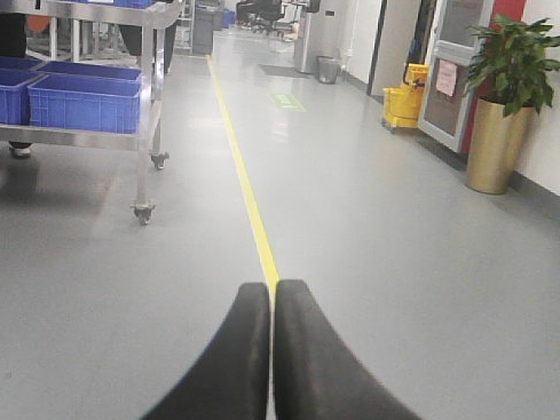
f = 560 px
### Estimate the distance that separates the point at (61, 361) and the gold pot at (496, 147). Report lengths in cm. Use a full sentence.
A straight line from the point at (61, 361) to the gold pot at (496, 147) would be 260 centimetres long.

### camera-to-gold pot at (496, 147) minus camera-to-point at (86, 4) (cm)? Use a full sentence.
From the camera, the gold pot at (496, 147) is more distant than the point at (86, 4) by 120 centimetres.

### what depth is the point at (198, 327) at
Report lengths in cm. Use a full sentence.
The point at (198, 327) appears at a camera distance of 175 centimetres.

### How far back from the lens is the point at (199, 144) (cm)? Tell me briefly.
The depth of the point at (199, 144) is 358 centimetres.

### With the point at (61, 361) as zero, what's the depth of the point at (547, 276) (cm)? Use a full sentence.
How much farther the point at (547, 276) is than the point at (61, 361) from the camera: 87 centimetres.

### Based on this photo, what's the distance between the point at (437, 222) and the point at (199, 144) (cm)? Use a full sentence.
The point at (199, 144) lies at a distance from the point at (437, 222) of about 157 centimetres.

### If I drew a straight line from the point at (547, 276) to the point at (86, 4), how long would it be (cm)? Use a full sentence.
The distance from the point at (547, 276) to the point at (86, 4) is 213 centimetres.

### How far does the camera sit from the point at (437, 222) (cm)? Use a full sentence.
From the viewpoint of this photo, the point at (437, 222) is 283 centimetres away.

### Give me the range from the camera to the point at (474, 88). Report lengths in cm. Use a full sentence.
The estimated depth of the point at (474, 88) from the camera is 336 centimetres.

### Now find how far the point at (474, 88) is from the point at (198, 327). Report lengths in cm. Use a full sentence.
The straight-line distance between the point at (198, 327) and the point at (474, 88) is 239 centimetres.

